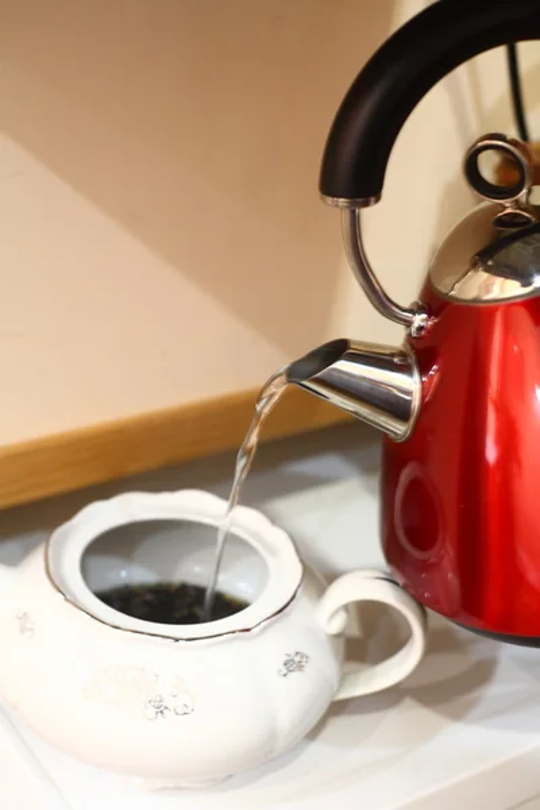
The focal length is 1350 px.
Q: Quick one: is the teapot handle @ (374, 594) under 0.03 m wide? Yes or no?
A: No
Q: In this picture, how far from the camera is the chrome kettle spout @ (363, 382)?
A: 59.0 cm
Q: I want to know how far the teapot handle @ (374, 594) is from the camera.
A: 60.1 cm
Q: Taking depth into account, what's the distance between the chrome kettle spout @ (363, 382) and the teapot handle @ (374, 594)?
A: 9.5 cm
